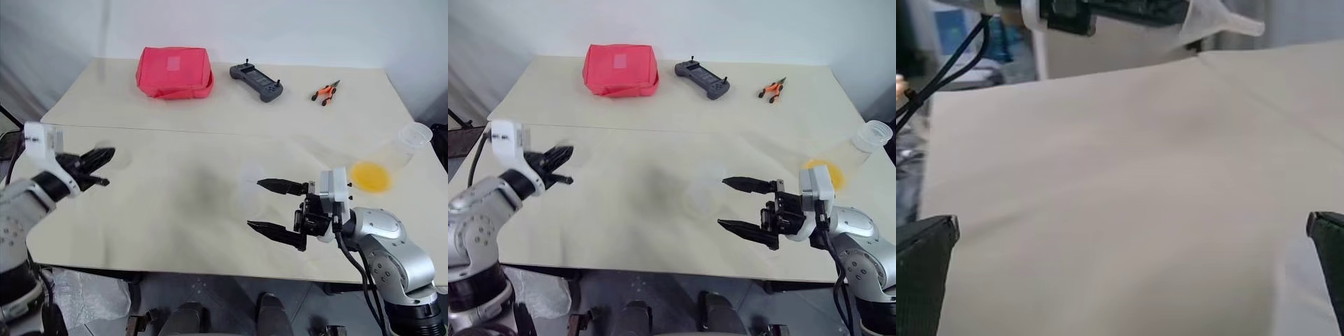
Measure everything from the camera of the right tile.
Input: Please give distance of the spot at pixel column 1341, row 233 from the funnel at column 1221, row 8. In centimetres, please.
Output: approx. 29 centimetres
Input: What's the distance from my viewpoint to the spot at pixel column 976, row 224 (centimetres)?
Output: approx. 41 centimetres
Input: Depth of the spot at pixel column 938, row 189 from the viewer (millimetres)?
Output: approx. 470 millimetres
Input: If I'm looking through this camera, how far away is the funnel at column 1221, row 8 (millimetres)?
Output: approx. 351 millimetres
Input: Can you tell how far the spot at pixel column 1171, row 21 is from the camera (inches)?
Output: approx. 14 inches
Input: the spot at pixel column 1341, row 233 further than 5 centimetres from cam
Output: yes
